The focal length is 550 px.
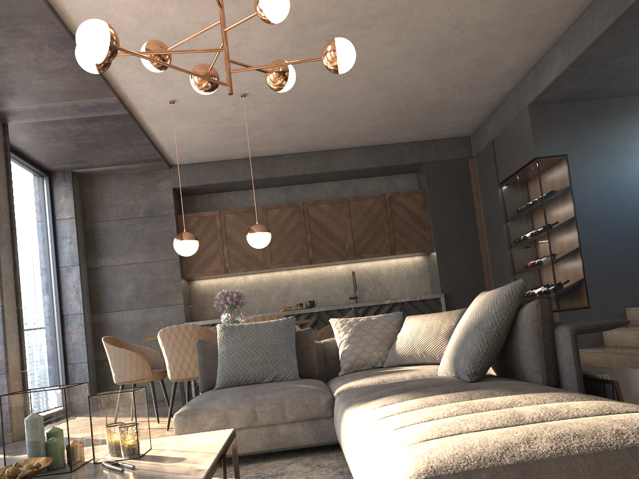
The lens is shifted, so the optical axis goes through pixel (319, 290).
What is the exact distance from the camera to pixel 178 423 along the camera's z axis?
2838mm

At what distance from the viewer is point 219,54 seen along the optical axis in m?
4.63

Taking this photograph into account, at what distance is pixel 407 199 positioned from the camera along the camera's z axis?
24.8 feet

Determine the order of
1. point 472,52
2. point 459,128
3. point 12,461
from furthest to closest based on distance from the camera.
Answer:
point 459,128 → point 472,52 → point 12,461

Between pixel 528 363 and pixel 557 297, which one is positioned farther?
pixel 557 297

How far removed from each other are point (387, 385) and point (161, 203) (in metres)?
5.55

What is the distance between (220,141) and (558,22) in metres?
3.81

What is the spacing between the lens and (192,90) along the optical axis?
5.22m

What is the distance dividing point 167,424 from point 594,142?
508cm

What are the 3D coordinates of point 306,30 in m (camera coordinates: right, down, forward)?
(-0.10, -2.08, 4.42)

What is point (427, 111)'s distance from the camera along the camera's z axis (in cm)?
647

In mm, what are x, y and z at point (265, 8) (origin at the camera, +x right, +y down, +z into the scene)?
(-284, -1480, 2895)

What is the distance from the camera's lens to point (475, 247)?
7.40m

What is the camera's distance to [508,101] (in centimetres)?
624

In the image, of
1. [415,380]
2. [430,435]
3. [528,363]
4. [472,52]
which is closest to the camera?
[430,435]

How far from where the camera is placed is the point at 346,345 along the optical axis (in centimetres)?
358

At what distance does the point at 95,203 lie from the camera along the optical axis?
23.7 feet

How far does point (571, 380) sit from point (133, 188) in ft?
21.0

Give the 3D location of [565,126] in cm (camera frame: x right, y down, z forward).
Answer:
(259, -172, 581)

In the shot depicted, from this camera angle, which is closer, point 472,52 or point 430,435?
point 430,435

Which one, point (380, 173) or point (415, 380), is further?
point (380, 173)

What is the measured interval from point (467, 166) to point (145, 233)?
4397 mm
